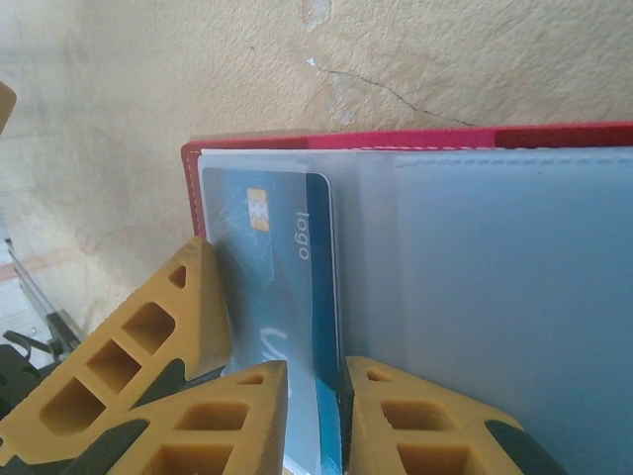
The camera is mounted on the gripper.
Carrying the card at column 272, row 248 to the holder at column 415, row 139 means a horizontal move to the right in the frame.
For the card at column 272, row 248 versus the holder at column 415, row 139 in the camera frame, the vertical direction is down.
